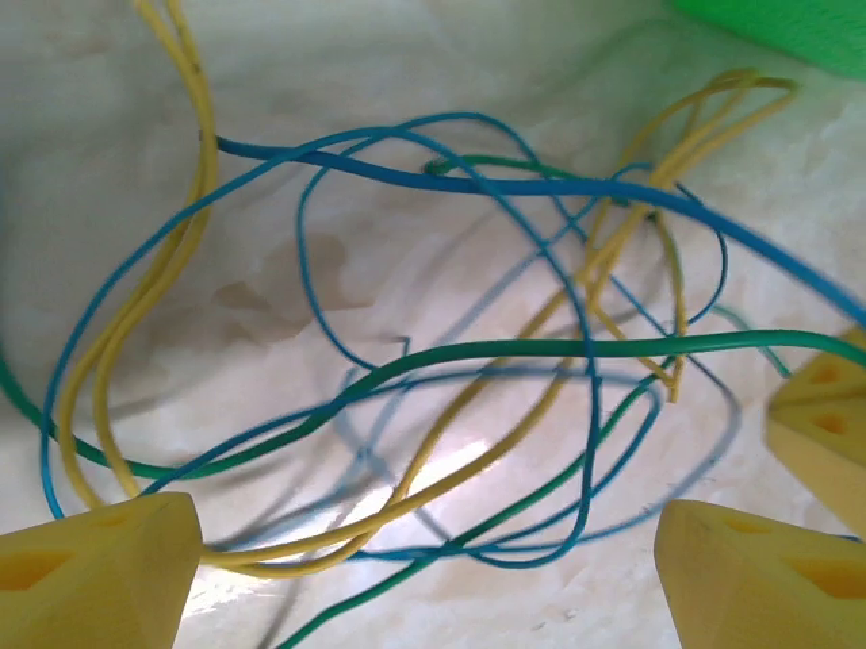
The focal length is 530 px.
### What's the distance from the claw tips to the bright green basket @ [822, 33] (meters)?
0.249 meters

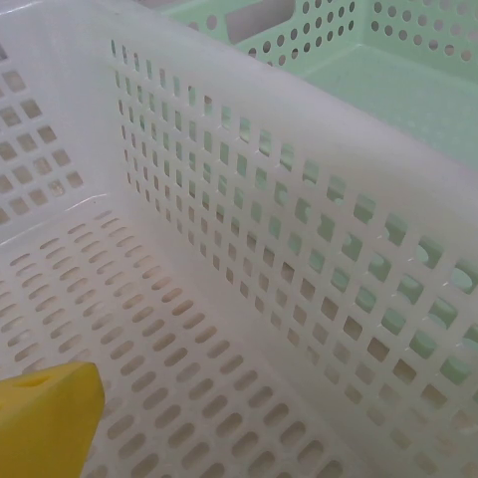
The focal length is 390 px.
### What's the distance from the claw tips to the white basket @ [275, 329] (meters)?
0.079 meters

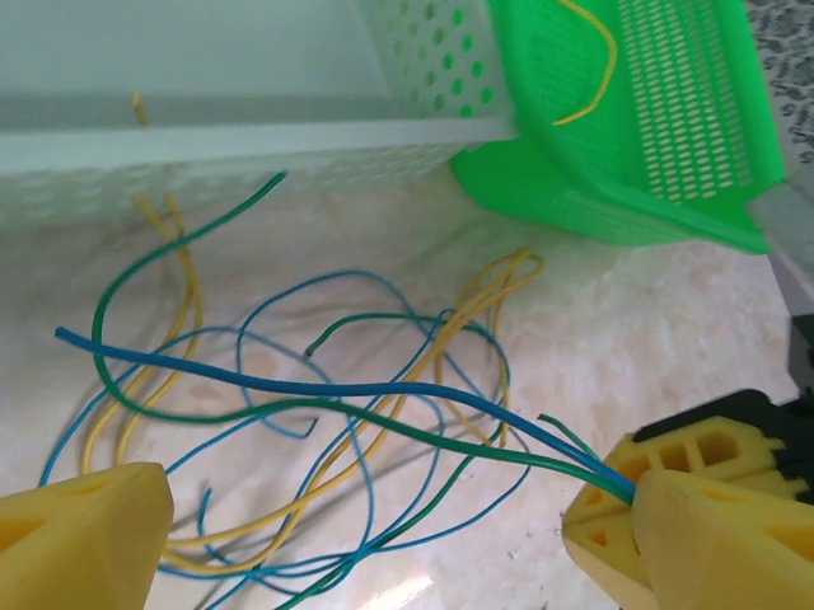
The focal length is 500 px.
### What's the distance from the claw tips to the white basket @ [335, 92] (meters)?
0.250 meters

